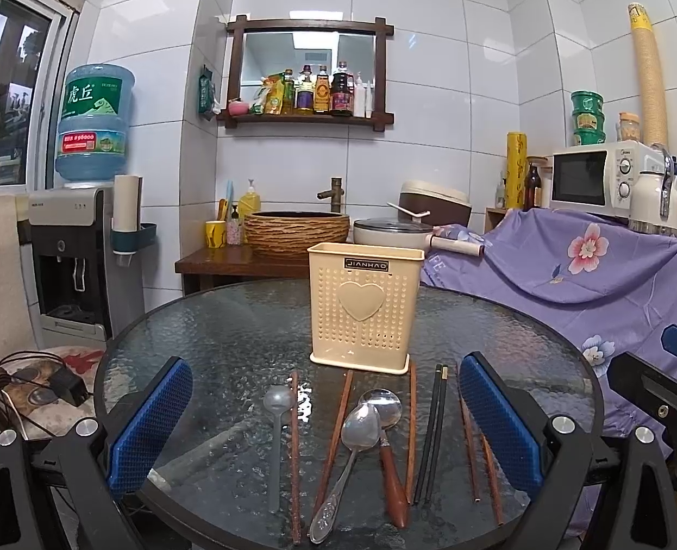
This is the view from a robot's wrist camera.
I'd like to know how much farther the spot at (479, 127) is than the spot at (328, 258) from where the camera is.
1.010m

closer one? the spot at (352, 291) / the spot at (443, 445)
The spot at (443, 445)

depth from camera for the spot at (538, 201)
1.173m

how far apart the spot at (479, 127) and the spot at (443, 445)
1.550m

how far between the spot at (328, 258) and the spot at (565, 93)
1.399m

How far from the spot at (444, 148) is the spot at (352, 291)?
1.291m

